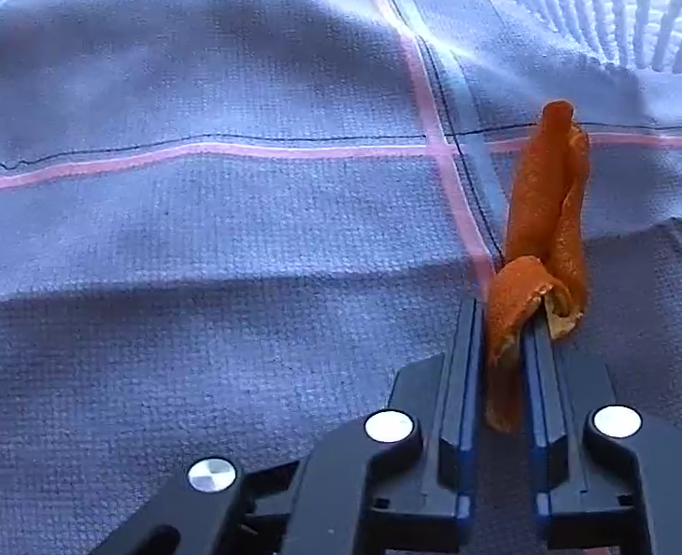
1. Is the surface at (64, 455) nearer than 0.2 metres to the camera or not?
Yes
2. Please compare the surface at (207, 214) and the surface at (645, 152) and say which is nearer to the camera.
The surface at (207, 214)
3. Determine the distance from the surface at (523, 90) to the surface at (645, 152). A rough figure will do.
0.05 metres
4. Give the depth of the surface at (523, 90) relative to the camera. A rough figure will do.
0.18 metres
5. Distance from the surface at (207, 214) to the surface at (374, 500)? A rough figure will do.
0.09 metres
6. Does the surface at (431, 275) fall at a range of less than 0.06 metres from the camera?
No
